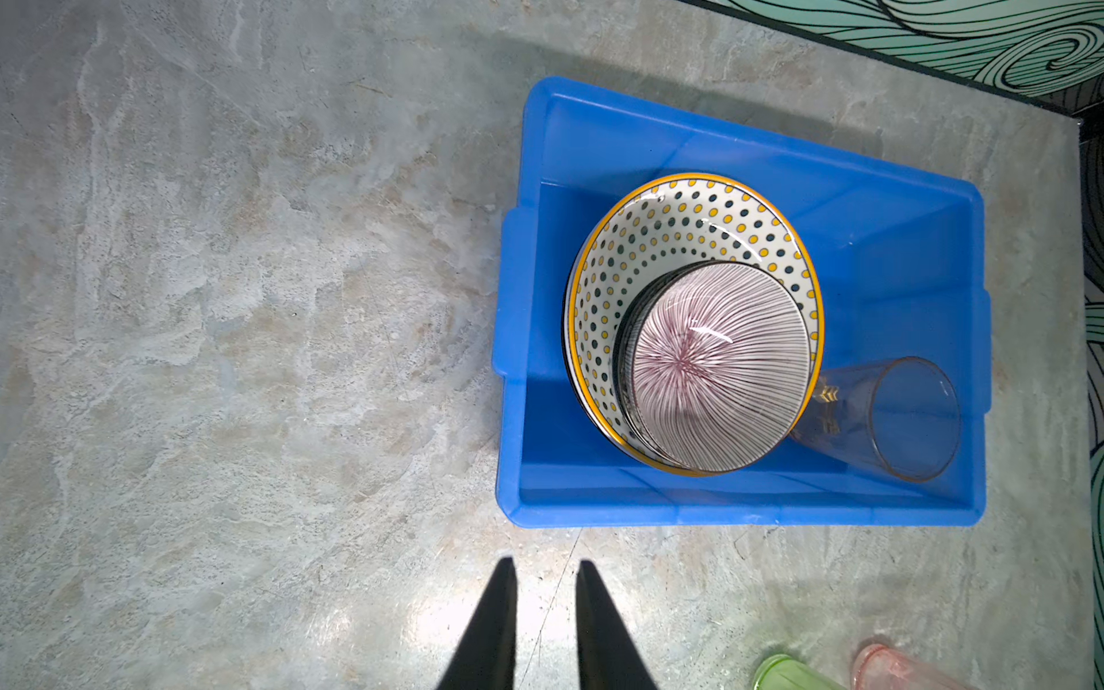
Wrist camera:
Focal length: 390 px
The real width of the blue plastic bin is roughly 23.7 centimetres.
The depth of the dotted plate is 30.2 centimetres.
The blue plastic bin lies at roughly 34.4 centimetres from the camera.
